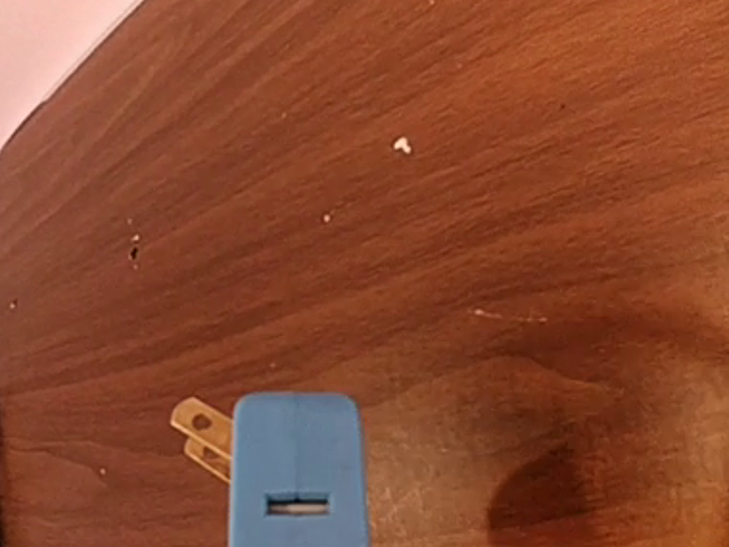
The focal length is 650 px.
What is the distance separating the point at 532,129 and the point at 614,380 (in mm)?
64

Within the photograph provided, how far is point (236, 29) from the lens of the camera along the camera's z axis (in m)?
0.248

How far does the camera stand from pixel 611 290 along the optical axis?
137mm

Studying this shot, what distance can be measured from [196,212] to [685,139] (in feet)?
0.568

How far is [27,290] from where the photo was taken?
337mm

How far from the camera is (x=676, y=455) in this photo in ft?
0.393

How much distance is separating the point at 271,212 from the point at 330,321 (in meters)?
0.048

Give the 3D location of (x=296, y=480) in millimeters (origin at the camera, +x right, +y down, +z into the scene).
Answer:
(-8, 24, 73)

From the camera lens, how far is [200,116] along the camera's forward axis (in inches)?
9.91

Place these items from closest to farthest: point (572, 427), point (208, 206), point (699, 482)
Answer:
point (699, 482)
point (572, 427)
point (208, 206)

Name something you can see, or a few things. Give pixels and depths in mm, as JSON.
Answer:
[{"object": "blue plug", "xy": [298, 542], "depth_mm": 68}]

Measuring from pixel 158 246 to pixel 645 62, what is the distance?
0.191 meters

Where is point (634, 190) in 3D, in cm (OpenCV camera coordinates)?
(6.1, -1.9, 13.8)

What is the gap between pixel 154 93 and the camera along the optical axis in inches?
11.08

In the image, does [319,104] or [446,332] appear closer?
[446,332]

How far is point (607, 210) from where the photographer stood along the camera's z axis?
14.1cm

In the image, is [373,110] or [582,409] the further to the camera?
[373,110]

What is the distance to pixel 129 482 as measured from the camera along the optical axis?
0.235 m
